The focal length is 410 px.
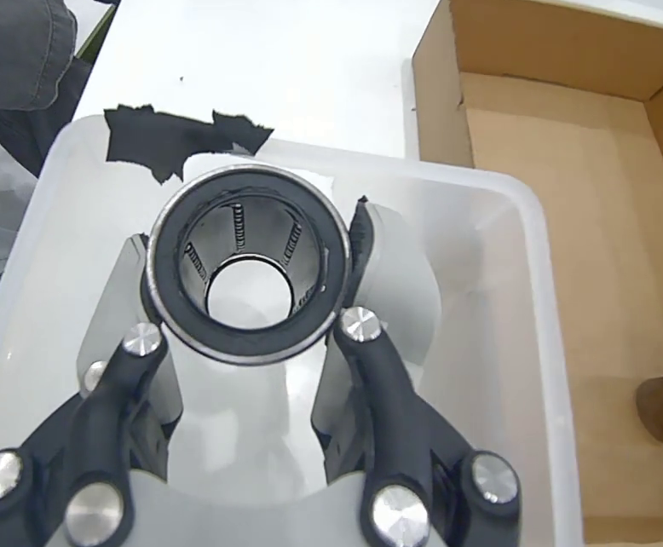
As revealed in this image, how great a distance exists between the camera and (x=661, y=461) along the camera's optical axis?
9.98 inches

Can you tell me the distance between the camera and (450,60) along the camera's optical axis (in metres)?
0.251

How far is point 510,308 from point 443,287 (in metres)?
0.057

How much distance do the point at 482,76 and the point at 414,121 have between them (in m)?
0.080

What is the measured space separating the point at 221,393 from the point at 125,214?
11.0 centimetres

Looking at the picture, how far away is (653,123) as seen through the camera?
1.148ft

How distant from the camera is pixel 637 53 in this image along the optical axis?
1.034 ft

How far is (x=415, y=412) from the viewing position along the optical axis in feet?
0.261

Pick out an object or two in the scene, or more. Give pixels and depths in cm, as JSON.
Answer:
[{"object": "tray", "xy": [533, 313], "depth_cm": 15.9}, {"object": "bearing", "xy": [173, 281], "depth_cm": 10.1}, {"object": "carton floor", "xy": [588, 281], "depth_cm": 28.5}]

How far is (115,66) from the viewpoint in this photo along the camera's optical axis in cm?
27.3

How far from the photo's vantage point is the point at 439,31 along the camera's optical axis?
0.275 meters

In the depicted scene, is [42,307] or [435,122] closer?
[42,307]

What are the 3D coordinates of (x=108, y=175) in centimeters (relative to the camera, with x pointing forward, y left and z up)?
(17.2, 10.3, 4.5)

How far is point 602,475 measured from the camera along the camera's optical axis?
0.799 ft

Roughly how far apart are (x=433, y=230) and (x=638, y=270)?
7.08 inches

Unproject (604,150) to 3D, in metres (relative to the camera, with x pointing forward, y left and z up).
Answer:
(0.330, -0.210, 0.095)

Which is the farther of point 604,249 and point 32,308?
point 604,249
